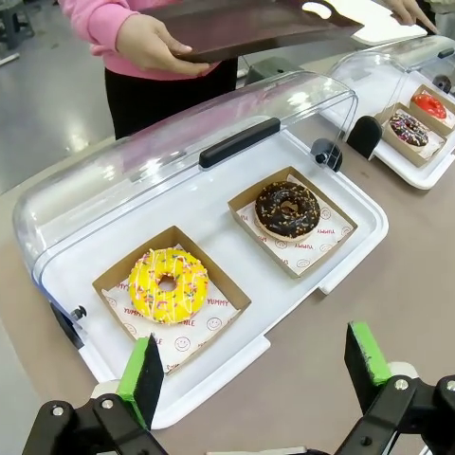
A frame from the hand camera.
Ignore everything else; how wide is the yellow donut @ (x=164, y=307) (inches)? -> 3.7 inches.
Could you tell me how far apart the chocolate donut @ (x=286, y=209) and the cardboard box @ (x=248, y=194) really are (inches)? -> 2.3 inches.
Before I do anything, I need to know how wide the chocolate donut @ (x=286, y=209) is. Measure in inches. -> 3.6 inches.
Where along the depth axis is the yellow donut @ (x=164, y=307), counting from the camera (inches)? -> 14.8 inches.
